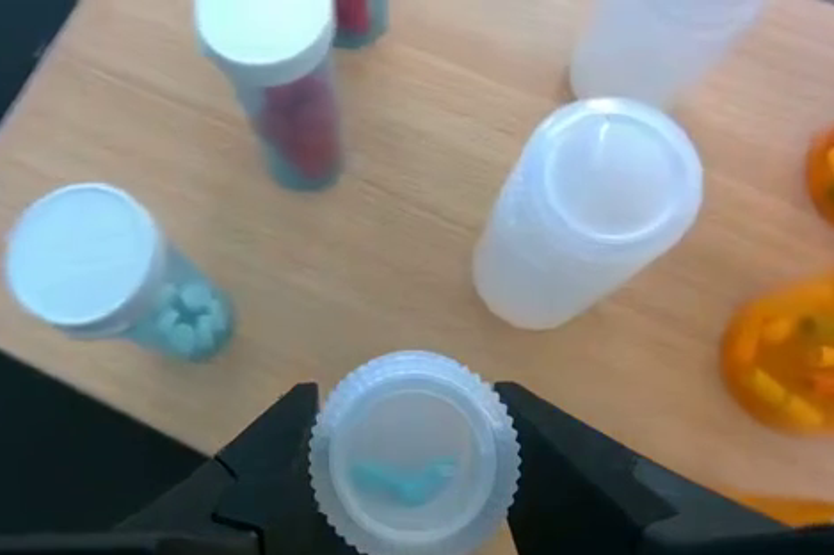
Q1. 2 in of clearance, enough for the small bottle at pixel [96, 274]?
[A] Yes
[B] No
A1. A

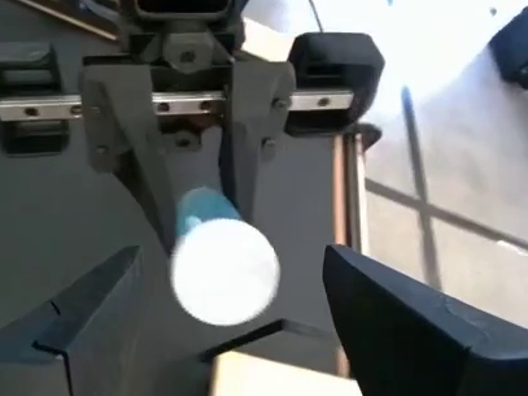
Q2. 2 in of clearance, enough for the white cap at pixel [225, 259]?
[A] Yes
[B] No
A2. A

